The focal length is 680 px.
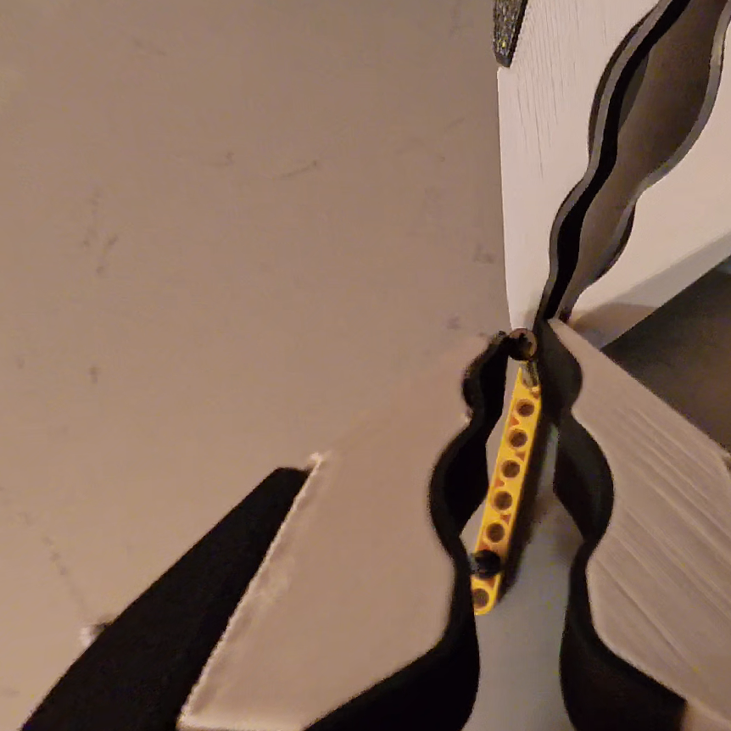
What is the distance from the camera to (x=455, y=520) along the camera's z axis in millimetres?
93

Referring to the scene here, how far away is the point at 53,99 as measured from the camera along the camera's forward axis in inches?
9.77

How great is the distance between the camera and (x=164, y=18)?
0.245 m

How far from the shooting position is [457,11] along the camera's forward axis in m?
0.216

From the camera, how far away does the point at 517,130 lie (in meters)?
0.137

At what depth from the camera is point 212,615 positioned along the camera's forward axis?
8.0 cm
